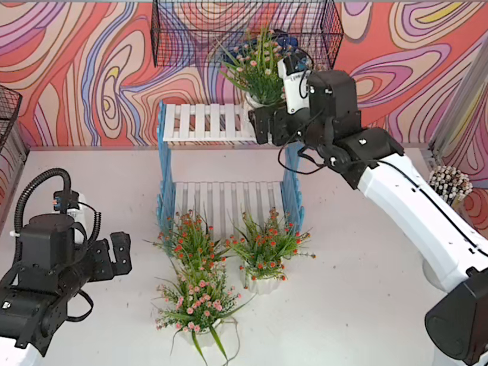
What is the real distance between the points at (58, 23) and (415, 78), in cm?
87.9
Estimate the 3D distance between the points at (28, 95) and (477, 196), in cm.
117.1
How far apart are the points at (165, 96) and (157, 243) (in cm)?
42.9
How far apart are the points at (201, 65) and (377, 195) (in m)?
0.64
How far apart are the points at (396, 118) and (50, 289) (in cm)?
102.7
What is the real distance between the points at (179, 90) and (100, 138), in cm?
28.2
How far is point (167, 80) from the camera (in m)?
1.10
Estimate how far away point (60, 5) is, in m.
0.95
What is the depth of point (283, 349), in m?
0.88
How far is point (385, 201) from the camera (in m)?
0.57
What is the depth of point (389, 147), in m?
0.59
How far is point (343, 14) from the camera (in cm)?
98.4
